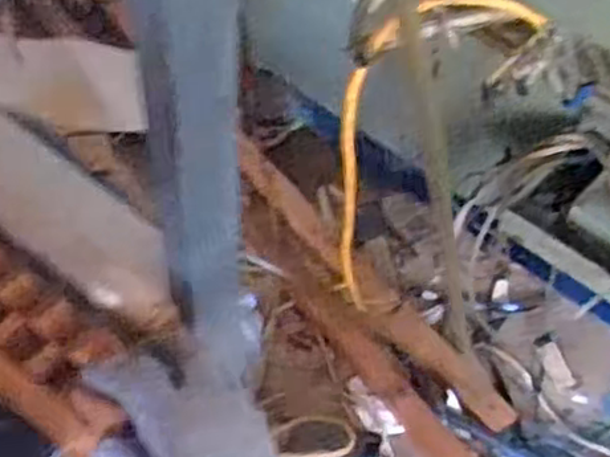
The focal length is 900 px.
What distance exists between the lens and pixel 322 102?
1598 millimetres

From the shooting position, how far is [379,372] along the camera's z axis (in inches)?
55.19

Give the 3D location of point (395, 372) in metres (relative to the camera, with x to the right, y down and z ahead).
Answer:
(0.141, 0.225, 1.390)

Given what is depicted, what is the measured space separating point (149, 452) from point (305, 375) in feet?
3.503

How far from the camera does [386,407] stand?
1.392 meters

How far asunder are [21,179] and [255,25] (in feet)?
3.533

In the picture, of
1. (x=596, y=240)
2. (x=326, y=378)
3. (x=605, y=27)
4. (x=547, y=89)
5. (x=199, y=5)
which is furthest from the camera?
(x=326, y=378)

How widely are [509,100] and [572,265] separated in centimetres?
27.1

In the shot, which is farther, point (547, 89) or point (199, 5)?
point (547, 89)

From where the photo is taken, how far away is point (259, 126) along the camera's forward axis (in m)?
1.729

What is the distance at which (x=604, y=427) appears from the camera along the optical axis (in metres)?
1.438

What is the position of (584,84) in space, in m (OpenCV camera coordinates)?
(0.296, -0.152, 0.982)

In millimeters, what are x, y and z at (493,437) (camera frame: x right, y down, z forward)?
(293, 325, 1386)

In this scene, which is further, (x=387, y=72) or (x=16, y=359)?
(x=387, y=72)

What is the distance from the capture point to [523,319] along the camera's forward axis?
5.087 ft

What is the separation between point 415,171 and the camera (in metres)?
1.532

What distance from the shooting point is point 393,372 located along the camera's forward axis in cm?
139.0

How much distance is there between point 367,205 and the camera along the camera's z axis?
1.614 metres

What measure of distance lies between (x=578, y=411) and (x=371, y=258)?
435mm

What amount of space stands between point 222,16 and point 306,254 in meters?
1.219

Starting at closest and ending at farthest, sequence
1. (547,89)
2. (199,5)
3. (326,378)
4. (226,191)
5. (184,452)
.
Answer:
(199,5) < (184,452) < (226,191) < (547,89) < (326,378)

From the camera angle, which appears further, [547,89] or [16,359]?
[547,89]

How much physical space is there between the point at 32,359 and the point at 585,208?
0.882 metres
